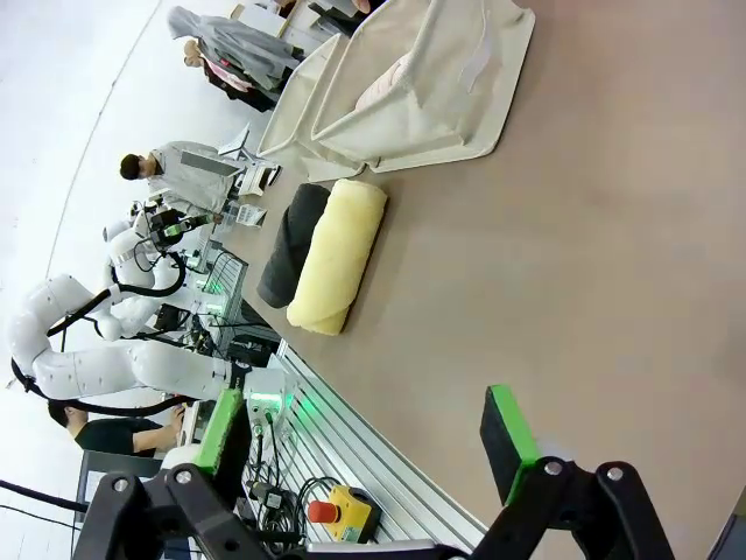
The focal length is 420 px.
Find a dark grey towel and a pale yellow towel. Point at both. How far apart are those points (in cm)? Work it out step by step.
Dark grey towel: pixel (278, 285), depth ≈ 70.2 cm
Pale yellow towel: pixel (345, 230), depth ≈ 54.6 cm
Gap across the image ≈ 14.3 cm
Depth gap = 70.2 − 54.6 = 15.6 cm
Straight-line distance = √(gap across the image² + depth gap²) = √(14.3² + 15.6²) = 21.2 cm
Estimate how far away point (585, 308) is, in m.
0.284
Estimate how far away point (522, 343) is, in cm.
32.5
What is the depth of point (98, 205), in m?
4.100
